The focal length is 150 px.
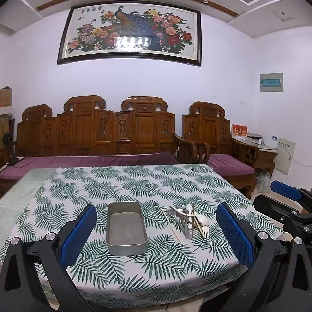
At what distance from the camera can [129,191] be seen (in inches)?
27.77

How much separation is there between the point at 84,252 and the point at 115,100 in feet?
5.096

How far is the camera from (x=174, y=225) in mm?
496

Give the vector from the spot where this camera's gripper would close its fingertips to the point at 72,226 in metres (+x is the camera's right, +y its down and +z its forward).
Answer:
(-0.056, 0.005, -0.050)

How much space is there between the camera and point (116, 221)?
1.613 ft

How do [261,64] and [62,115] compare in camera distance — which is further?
[261,64]

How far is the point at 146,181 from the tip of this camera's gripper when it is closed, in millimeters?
690

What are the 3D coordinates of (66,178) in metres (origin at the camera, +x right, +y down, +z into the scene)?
(-0.539, 0.132, 0.765)

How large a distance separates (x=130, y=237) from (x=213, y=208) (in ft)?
1.244

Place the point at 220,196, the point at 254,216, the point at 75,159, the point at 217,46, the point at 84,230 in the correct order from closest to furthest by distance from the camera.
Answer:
the point at 84,230, the point at 254,216, the point at 220,196, the point at 75,159, the point at 217,46

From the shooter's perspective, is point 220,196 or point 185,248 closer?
point 185,248

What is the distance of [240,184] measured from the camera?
1.293 metres

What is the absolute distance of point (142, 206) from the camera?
595mm

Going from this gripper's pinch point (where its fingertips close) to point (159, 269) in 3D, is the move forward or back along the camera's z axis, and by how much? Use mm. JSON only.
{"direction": "forward", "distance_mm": 189}

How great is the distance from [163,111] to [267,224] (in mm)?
1514

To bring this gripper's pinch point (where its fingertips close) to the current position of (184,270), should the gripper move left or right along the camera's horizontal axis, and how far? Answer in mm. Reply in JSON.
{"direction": "right", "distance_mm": 79}

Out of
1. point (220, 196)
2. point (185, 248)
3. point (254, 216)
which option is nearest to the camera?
point (185, 248)

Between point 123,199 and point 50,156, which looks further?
point 50,156

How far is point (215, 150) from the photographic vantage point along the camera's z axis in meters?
1.803

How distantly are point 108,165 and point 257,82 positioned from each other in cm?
245.3

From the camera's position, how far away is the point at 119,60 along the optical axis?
1.429 metres

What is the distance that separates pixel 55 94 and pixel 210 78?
6.452ft

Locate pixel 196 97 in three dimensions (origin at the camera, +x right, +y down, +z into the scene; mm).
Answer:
(507, -738, 1714)

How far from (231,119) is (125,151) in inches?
60.02

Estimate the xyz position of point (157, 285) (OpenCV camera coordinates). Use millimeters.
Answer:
(3, 327, 267)

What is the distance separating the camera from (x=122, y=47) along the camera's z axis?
4.503 feet

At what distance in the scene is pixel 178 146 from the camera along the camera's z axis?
1.584m
